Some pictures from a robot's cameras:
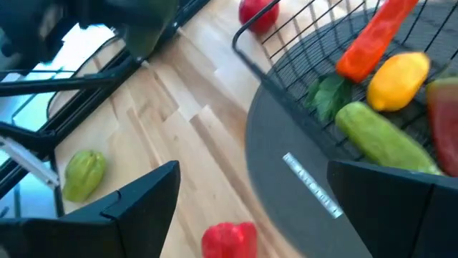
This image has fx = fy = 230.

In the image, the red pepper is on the right.
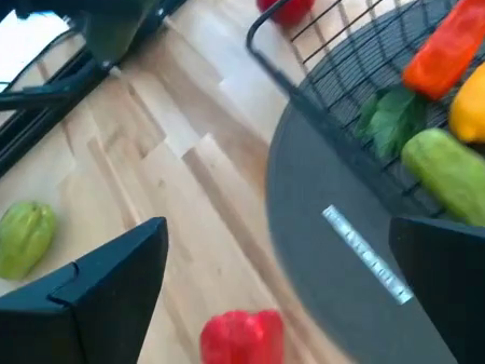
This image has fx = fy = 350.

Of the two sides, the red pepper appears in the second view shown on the right.
